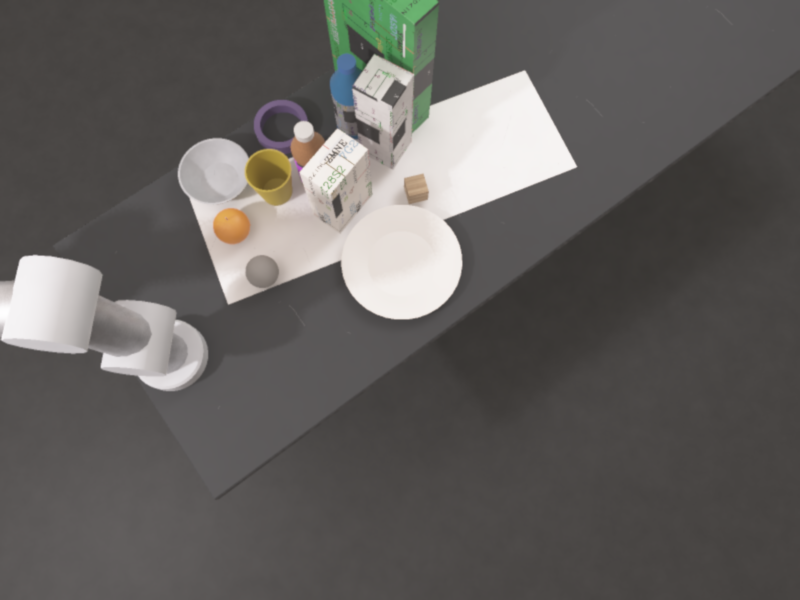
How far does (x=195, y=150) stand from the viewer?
3.772 feet

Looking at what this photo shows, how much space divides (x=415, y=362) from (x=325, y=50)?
1.02 metres

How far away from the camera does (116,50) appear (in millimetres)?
1991

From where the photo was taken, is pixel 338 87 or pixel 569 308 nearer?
pixel 338 87

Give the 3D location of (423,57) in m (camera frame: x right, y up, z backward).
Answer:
(0.037, 0.379, -0.997)

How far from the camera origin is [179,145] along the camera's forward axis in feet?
6.26

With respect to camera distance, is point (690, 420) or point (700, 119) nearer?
point (700, 119)

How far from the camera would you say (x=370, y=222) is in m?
1.13

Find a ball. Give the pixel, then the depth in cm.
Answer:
[262,271], 106.8 cm

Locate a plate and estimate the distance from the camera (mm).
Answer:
[401, 262], 1127 mm

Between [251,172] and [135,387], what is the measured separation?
2.931ft

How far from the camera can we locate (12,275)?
1.80 meters

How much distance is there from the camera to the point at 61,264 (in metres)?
0.73

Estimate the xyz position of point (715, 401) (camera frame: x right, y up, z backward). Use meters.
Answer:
(0.848, -0.273, -1.716)

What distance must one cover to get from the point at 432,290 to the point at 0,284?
25.02 inches

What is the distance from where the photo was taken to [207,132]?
1919 mm

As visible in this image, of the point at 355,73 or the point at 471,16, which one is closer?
the point at 355,73

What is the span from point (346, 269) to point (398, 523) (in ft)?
2.69

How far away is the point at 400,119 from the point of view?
3.438ft
